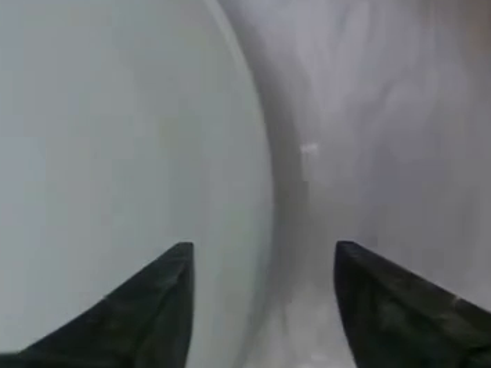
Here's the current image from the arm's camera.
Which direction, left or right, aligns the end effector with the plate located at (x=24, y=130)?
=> The side of the gripper that the plate located at (x=24, y=130) is on is the left.
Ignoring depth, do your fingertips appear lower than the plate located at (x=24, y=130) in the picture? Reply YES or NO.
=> YES.
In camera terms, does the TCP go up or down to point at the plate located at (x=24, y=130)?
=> In the camera picture, the jaws need to travel toward the plate located at (x=24, y=130) by going up.
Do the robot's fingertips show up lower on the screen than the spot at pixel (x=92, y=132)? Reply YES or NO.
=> YES.
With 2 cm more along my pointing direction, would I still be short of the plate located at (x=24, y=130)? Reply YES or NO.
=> YES
